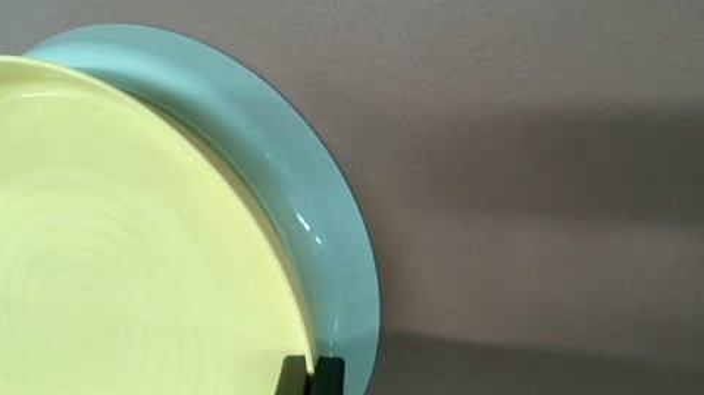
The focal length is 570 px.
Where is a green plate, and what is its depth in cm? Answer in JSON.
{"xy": [307, 200], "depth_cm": 17.2}
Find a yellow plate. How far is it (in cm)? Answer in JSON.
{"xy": [56, 290], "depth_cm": 20.1}
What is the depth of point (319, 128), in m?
0.17
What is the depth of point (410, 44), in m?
0.16
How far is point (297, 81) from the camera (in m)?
0.17
